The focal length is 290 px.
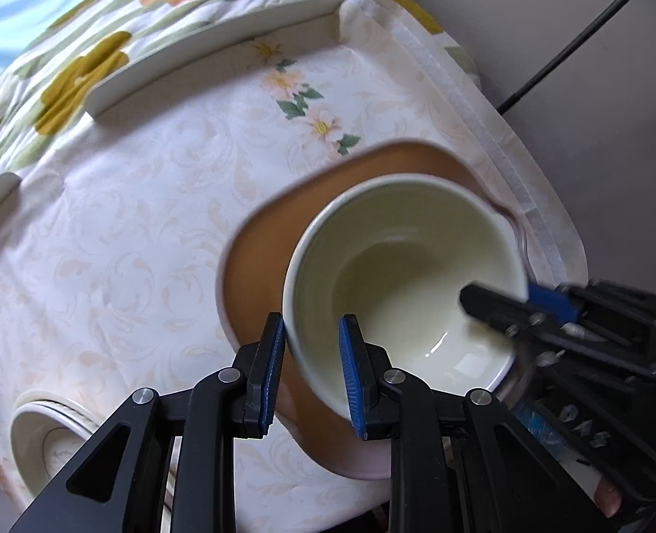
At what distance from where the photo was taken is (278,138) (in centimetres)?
21.1

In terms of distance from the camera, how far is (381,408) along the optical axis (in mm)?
72

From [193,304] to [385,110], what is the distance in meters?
0.224

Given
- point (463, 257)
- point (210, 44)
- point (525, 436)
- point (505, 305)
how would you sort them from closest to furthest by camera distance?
point (525, 436) < point (505, 305) < point (463, 257) < point (210, 44)

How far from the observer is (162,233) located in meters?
0.184

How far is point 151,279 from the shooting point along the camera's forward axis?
0.179 m

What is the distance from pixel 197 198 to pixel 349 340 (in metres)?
0.158

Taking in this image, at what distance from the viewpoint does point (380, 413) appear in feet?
0.233

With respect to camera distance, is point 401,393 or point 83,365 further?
point 83,365

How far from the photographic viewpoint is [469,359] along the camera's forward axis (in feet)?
0.442

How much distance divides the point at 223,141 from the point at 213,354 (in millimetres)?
161

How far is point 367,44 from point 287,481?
38.1 centimetres

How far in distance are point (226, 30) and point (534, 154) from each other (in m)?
0.715

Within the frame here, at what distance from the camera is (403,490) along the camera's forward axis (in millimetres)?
44

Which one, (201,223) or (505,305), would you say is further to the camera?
(201,223)

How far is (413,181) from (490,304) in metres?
0.072

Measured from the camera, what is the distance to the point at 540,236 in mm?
200

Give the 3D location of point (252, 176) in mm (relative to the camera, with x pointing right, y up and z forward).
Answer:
(-57, 68, 203)

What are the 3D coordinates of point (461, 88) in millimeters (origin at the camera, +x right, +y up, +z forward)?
(114, 146, 187)

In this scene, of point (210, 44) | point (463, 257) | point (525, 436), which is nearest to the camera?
point (525, 436)

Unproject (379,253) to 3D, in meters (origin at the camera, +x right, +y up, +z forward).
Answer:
(0.028, 0.007, 0.154)

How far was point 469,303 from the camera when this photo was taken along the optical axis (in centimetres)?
13.6

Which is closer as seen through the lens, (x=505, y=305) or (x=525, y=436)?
(x=525, y=436)
